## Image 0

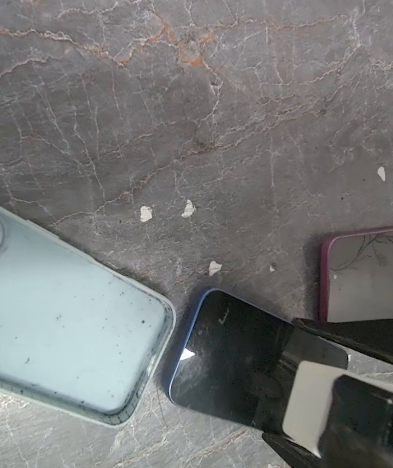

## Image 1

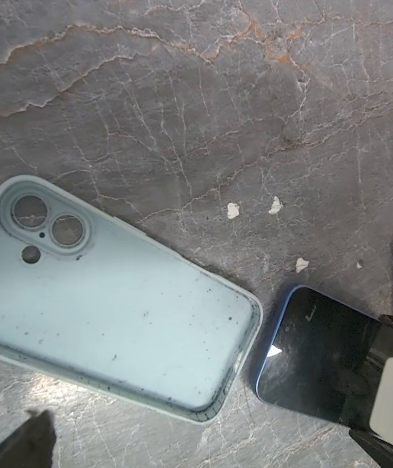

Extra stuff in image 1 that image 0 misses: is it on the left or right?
left
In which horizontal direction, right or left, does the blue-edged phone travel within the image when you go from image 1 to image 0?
left
